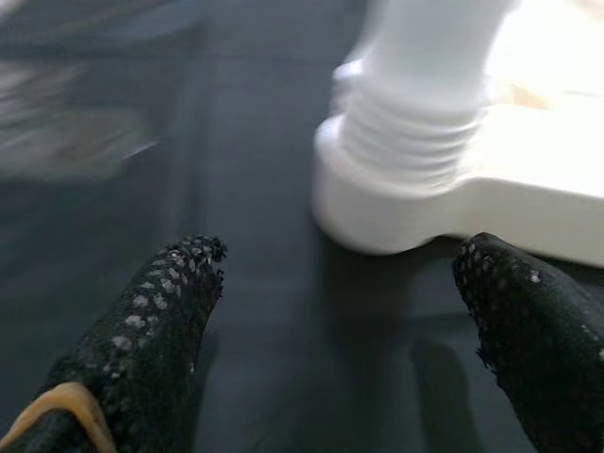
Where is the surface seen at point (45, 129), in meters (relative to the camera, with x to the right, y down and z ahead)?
(-0.151, -0.055, 0.219)

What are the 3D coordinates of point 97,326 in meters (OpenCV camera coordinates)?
(-0.035, 0.017, 0.063)

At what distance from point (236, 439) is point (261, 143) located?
0.149 m

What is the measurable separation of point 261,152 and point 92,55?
0.166m

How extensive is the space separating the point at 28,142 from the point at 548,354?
10.05 inches

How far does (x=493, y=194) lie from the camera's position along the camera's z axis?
4.95 inches

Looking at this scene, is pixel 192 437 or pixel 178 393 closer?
pixel 178 393

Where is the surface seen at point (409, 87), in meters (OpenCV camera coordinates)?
(0.027, -0.036, 0.098)

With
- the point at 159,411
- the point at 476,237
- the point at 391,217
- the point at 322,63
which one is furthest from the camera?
the point at 322,63

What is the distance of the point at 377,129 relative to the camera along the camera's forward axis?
0.352ft

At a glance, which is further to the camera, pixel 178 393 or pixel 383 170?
pixel 383 170

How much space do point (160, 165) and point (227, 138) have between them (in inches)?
1.60

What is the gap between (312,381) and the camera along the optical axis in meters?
0.129

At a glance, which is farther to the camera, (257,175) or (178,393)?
(257,175)

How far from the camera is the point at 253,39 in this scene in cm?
29.3

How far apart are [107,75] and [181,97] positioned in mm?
60

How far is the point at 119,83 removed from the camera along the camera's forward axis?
25.0 centimetres

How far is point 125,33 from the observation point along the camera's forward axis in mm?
292

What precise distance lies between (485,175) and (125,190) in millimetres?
163

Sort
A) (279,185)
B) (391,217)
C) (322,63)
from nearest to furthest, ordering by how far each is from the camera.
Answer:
(391,217) → (279,185) → (322,63)

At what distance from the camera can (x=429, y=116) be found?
0.099 m

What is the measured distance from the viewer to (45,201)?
0.598ft

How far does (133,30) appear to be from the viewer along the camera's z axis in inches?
11.63
